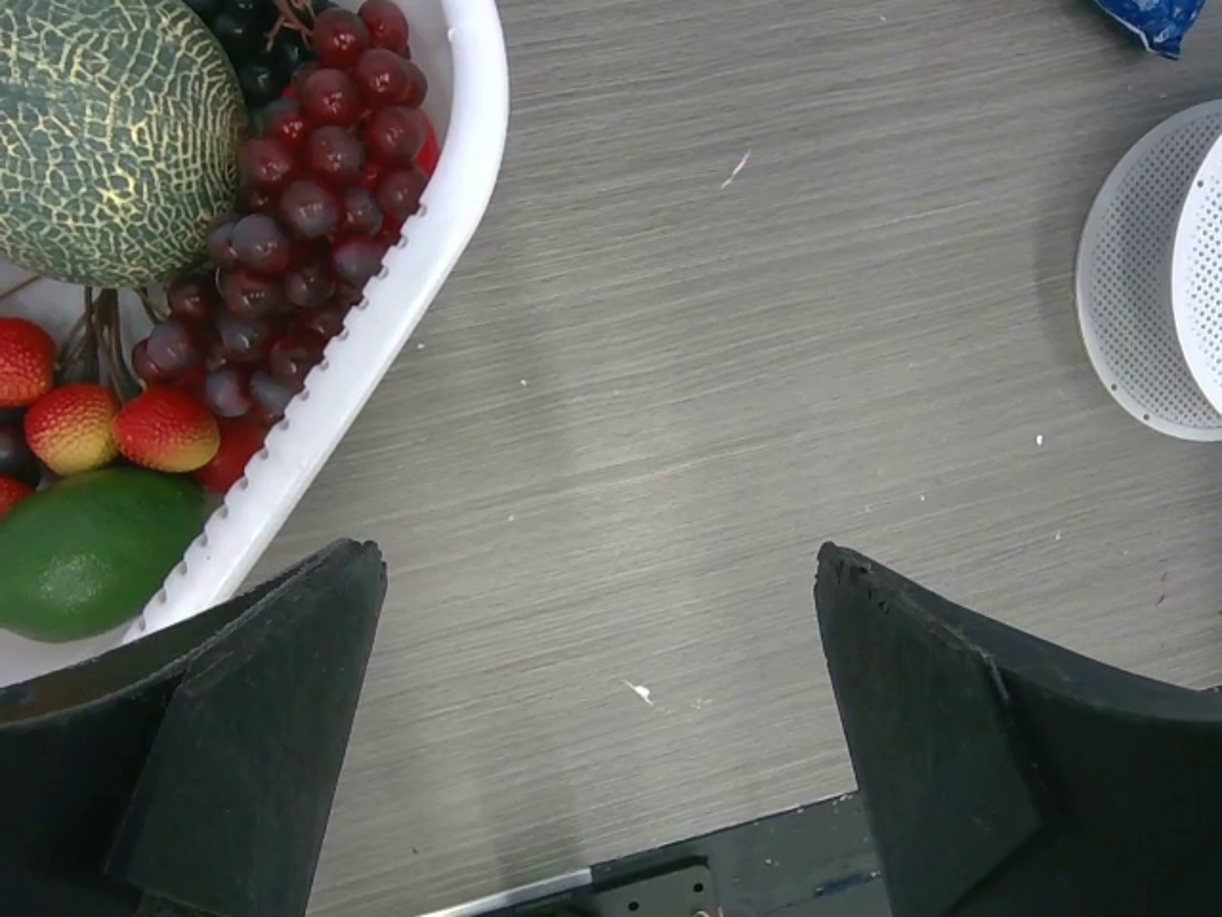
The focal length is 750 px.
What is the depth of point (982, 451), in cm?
43.9
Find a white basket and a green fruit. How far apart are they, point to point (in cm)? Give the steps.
White basket: pixel (392, 318), depth: about 24.1 cm
Green fruit: pixel (77, 554), depth: about 28.4 cm
Gap across the image: about 15.7 cm
Depth gap = 28.4 - 24.1 = 4.3 cm
Straight-line distance = sqrt(gap across the image^2 + depth gap^2) = sqrt(15.7^2 + 4.3^2) = 16.3 cm
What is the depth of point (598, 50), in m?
0.379
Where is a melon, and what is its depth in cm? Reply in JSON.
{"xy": [105, 125], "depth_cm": 25.0}
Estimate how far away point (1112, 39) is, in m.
0.415
